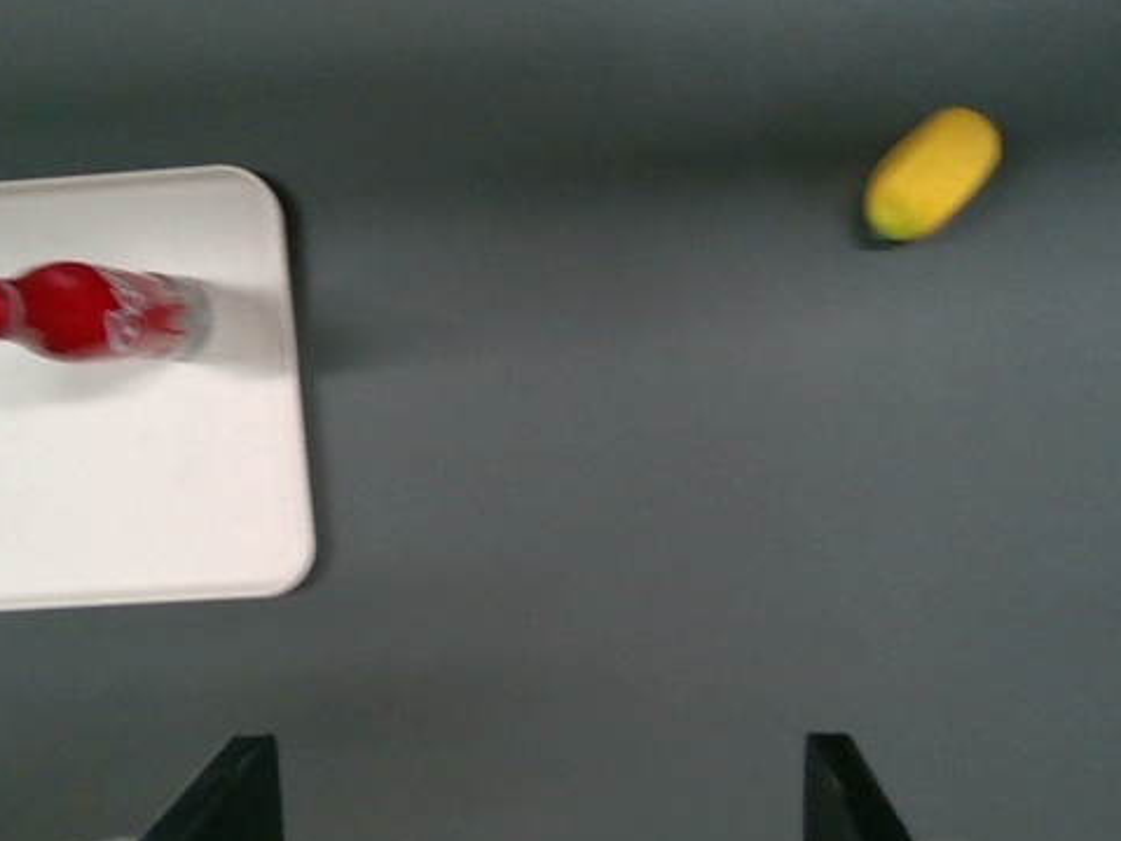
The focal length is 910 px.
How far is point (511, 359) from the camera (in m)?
0.56
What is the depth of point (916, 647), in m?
0.58
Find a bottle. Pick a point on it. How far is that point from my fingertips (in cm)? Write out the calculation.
Where the fingertips would meet: pixel (532, 751), depth ≈ 15.5 cm
Bottle: pixel (71, 310), depth ≈ 42.8 cm
Forward = object depth - fingertip depth = 42.8 - 15.5 = 27.3 cm
Right of the fingertips ≈ -23.8 cm
Down from the fingertips ≈ -11.6 cm
Distance = √(forward² + right² + down²) = √(27.3² + (-23.8)² + (-11.6)²) = 38.0 cm
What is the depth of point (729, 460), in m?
0.56
